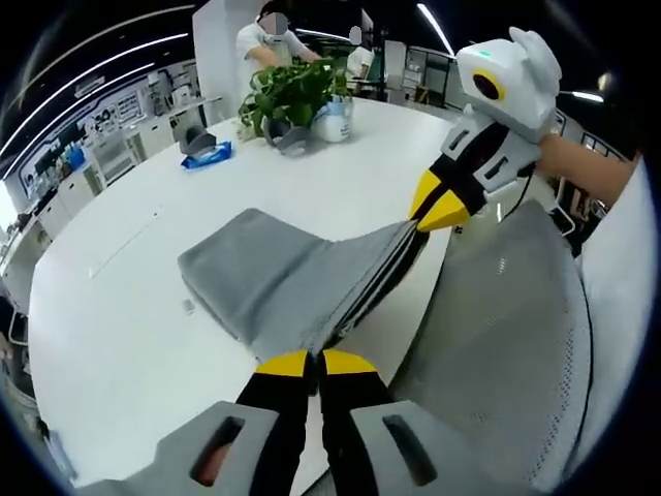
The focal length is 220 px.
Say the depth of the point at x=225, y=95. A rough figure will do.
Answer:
It's about 227 centimeters away.
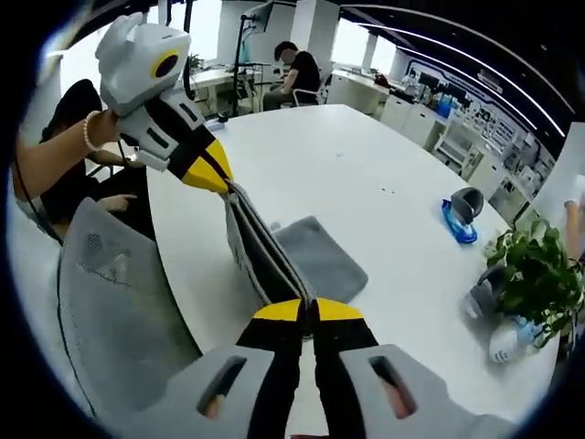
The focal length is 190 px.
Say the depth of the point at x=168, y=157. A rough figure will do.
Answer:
It's about 13 centimeters away.
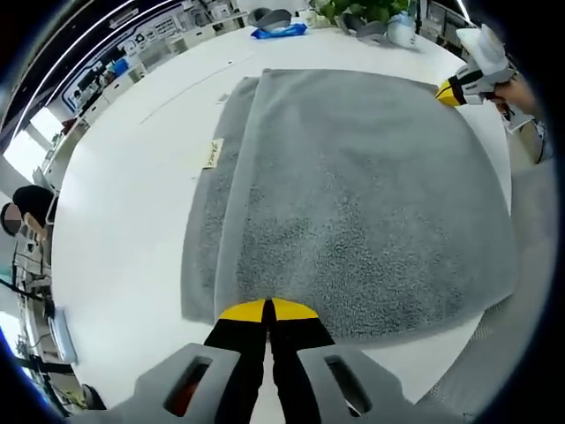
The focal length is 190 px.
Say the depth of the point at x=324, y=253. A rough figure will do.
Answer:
It's about 12 centimeters away.
